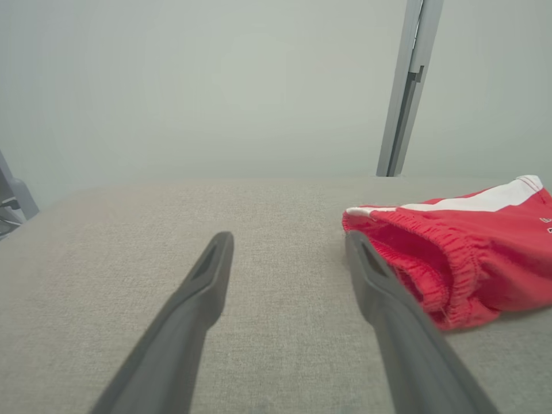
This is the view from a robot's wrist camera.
Q1. Estimate, in the real 3D scene, the distance from the spot at pixel [295, 301] to the spot at pixel [361, 382]. (Unit: cm)
A1. 7.2 cm

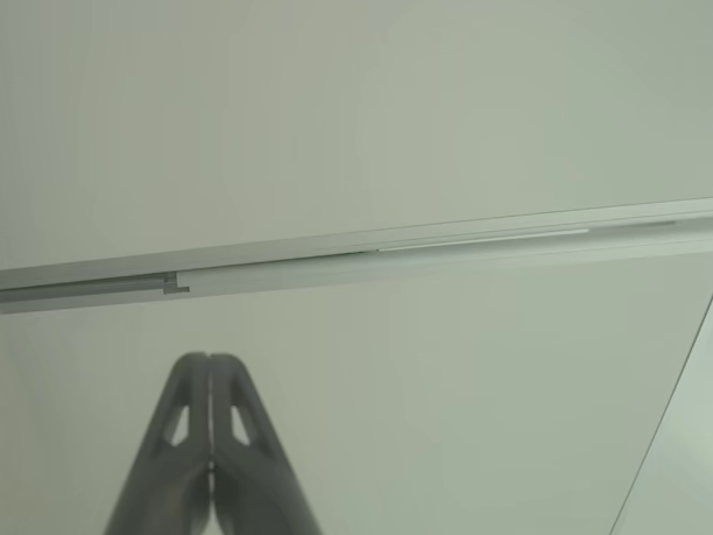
Q2. Estimate, in the real 3D scene, the distance from the spot at pixel [513, 92] to the spot at pixel [22, 164]. (Unit: cm)
A2. 55.4 cm

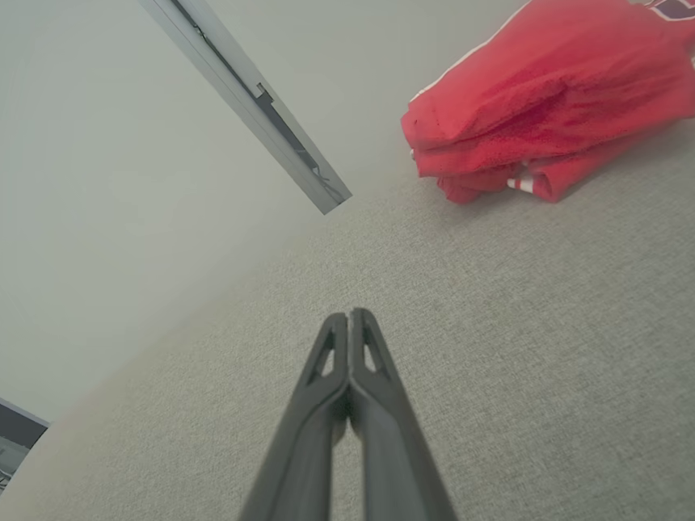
Q3. Estimate, in the real 3D scene, the distance from the spot at pixel [269, 305] to the spot at pixel [579, 238]. (Unit: cm)
A3. 25.6 cm

